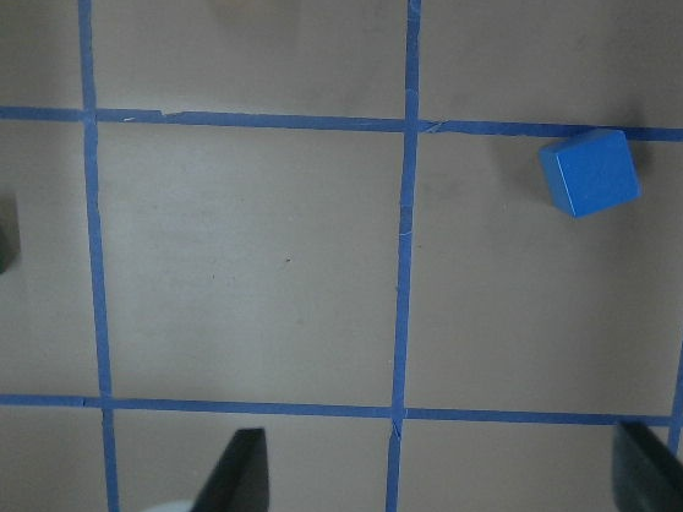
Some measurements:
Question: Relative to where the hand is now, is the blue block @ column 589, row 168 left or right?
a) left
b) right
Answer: b

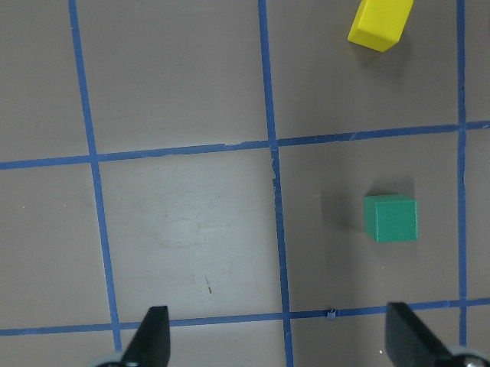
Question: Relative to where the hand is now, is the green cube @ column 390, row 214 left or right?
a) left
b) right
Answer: b

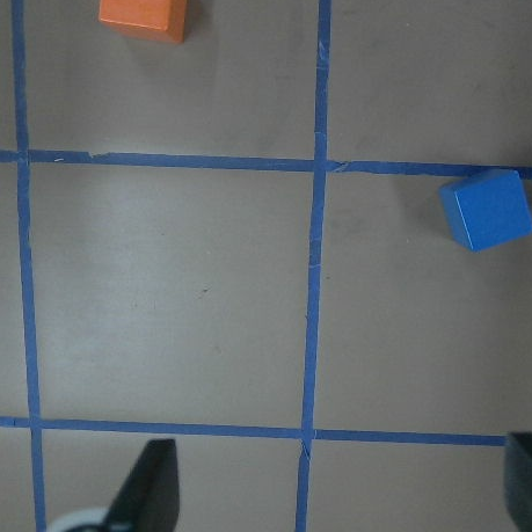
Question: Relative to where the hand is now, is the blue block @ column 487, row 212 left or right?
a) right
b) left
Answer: a

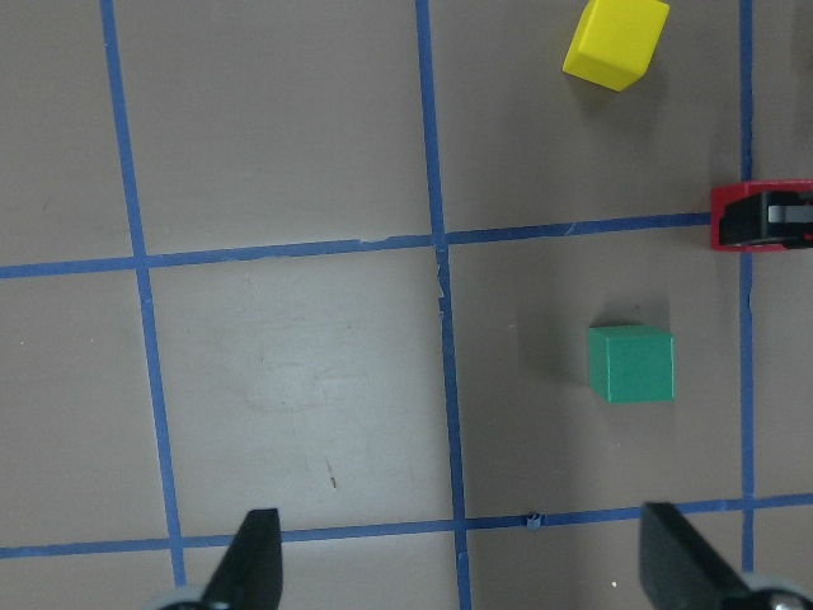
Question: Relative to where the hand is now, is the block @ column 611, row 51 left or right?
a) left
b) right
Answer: b

